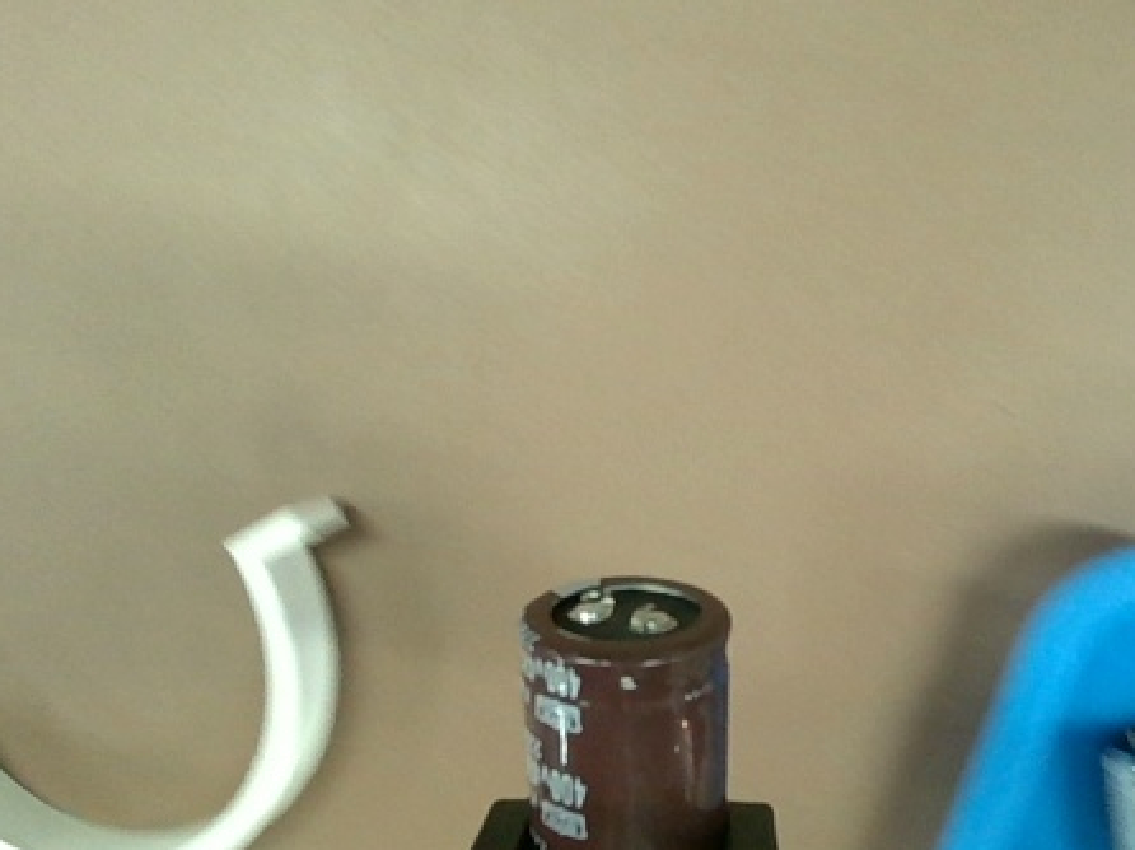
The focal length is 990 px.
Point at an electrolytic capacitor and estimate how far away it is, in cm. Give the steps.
Pixel: (619, 790)
Edges: (530, 804), (726, 804)
Apparent span = 726 - 530 = 196 px
Physical span ≈ 2.8 cm
Depth = focal length * physical span / apparent span = 990 * 2.8 / 196 = 14.1 cm
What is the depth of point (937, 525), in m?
0.291
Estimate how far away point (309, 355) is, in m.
0.307
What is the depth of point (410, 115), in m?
0.289
